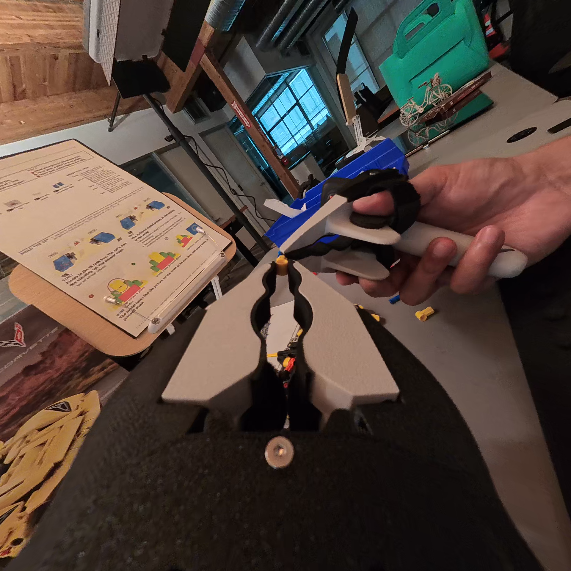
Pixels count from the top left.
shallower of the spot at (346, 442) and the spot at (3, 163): the spot at (346, 442)
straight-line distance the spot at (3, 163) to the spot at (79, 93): 462.5 cm
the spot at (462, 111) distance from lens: 67.5 cm
